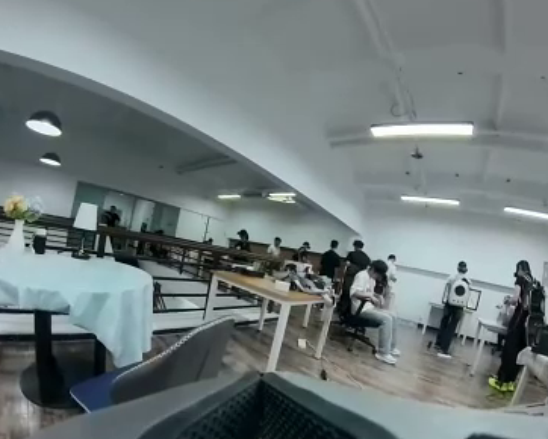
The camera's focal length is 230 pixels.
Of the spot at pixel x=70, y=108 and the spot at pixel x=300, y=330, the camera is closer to the spot at pixel x=300, y=330.
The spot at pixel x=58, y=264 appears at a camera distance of 0.93 meters.
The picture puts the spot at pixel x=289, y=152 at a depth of 3.65 meters.
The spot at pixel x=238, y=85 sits 2.75 meters from the camera.
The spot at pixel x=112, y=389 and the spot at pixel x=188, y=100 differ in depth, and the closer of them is the spot at pixel x=112, y=389.
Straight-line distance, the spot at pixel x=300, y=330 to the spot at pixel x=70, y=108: 6.47 meters.
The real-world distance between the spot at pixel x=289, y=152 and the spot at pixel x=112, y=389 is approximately 3.65 meters.
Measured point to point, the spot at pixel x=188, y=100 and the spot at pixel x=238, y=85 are 0.82 meters apart.
